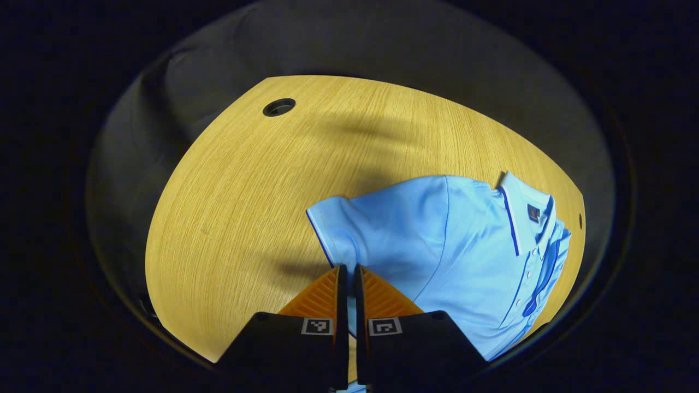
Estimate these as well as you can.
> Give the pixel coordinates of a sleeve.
x=355, y=229
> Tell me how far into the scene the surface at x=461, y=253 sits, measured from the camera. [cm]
Around 14 centimeters
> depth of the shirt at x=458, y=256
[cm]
Around 14 centimeters
